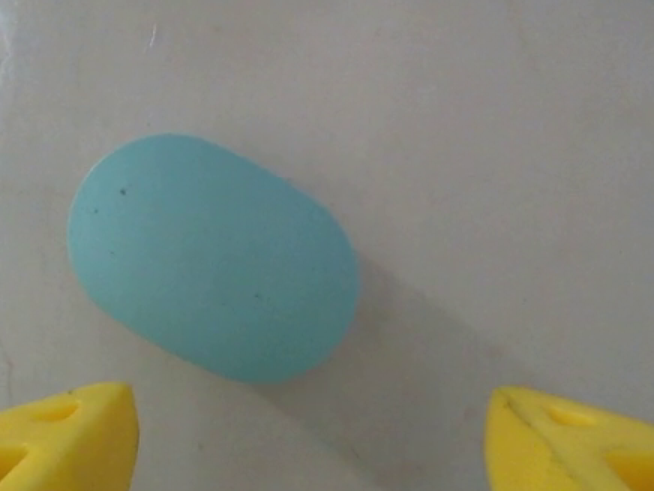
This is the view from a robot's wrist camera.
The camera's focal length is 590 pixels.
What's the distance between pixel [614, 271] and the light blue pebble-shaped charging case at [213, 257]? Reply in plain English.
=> Roughly 100 mm in a straight line.
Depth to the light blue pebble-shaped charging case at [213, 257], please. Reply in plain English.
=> Looks like 114 mm.
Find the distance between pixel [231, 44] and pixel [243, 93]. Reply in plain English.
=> approx 12 mm
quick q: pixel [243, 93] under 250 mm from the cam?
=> yes
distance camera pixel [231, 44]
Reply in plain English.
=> I'd say 137 mm.
